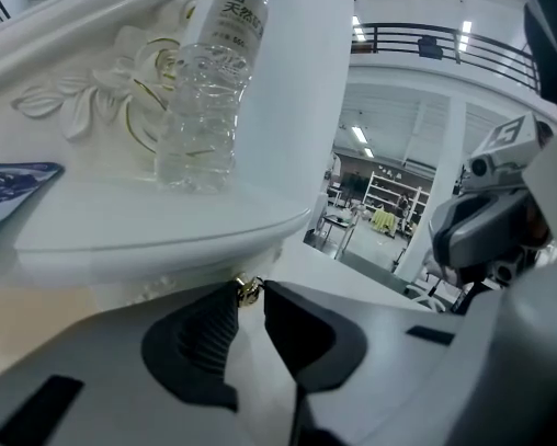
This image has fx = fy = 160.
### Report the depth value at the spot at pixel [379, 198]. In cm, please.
394.9 centimeters

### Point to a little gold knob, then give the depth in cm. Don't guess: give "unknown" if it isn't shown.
[249, 288], 10.4 centimeters

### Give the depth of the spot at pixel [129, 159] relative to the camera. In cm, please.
10.6 centimeters

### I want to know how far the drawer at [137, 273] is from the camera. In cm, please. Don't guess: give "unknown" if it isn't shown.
4.4 centimeters

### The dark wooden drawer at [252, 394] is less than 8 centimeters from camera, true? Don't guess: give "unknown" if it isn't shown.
unknown

